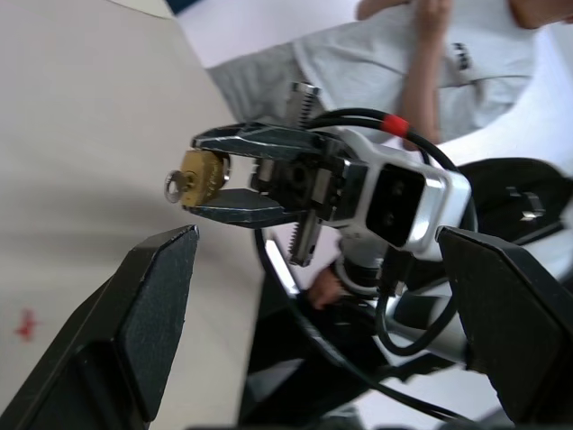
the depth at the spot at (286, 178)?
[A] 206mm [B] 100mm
A

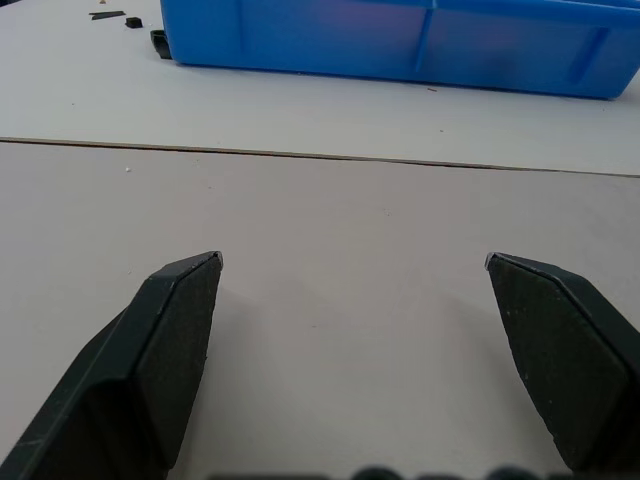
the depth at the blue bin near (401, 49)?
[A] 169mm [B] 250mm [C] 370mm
B

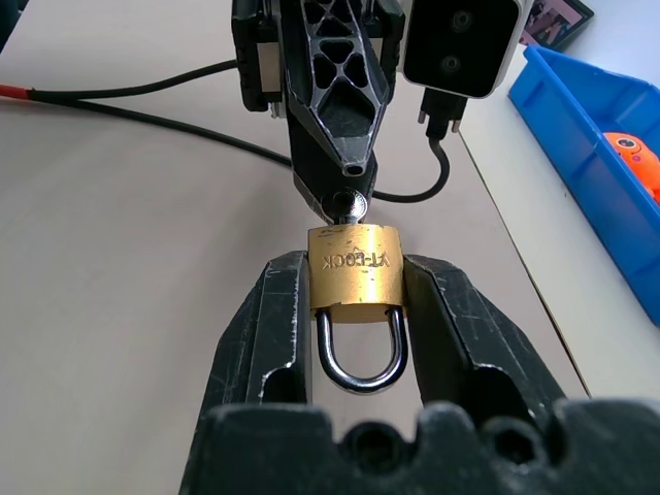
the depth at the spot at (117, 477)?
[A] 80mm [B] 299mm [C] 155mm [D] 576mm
C

